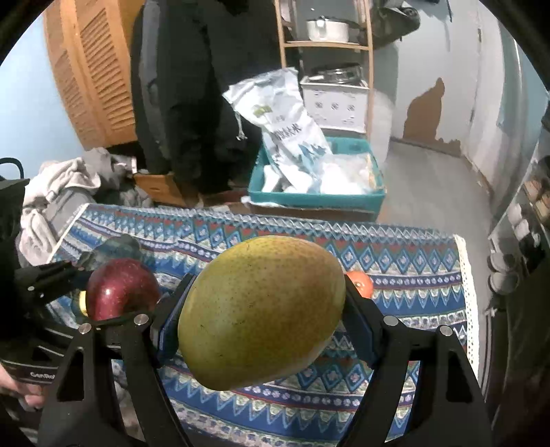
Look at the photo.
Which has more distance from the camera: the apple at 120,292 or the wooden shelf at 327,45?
the wooden shelf

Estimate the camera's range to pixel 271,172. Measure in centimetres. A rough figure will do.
roughly 62 centimetres

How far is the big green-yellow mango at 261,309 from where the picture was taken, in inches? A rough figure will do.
roughly 3 inches

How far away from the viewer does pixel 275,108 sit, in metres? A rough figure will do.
roughly 0.52 metres

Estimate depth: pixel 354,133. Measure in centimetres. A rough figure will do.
roughly 64 centimetres

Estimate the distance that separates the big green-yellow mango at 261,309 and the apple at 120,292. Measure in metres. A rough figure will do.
roughly 0.11 metres

